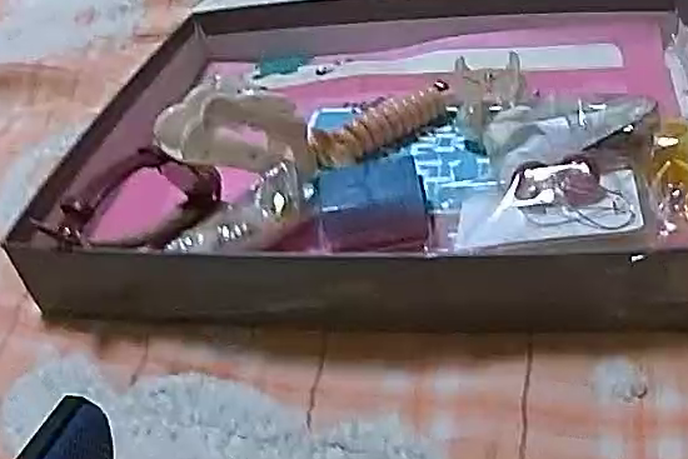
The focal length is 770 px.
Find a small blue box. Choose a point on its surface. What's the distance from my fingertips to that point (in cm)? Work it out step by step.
Where the fingertips would meet: pixel (427, 409), depth ≈ 12.9 cm
Small blue box: pixel (375, 201), depth ≈ 30.2 cm
Ahead = object depth − fingertip depth = 30.2 − 12.9 = 17.3 cm
Right of the fingertips ≈ -1.9 cm
Down from the fingertips ≈ -3.5 cm
Total distance = √(ahead² + right² + down²) = √(17.3² + (-1.9)² + (-3.5)²) = 17.8 cm
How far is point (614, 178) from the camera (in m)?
0.288
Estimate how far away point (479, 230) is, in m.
0.287
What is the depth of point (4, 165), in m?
0.419
